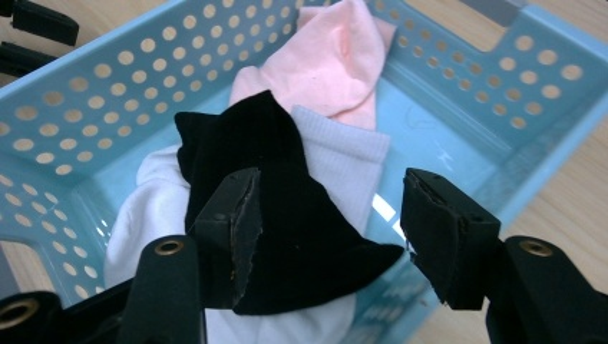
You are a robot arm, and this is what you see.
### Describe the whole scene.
A light blue plastic basket with round holes in its sides sits on a pale wood-look surface. Inside are soft fabric items in black, white and pink, with the black one on top. Dark gripper jaws reach in from the bottom of the view.

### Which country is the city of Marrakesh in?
Marrakesh is in Morocco.

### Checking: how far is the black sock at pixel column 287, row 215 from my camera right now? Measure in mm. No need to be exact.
approx. 175mm

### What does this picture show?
A black gripper is held over a light blue plastic basket with black, white and pink socks or similar soft cloth items in it.

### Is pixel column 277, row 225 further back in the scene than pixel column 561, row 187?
nope

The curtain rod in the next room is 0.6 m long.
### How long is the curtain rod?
0.6 m

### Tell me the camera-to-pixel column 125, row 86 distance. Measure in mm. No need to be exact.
approx. 195mm

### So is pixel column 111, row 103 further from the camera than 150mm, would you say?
yep

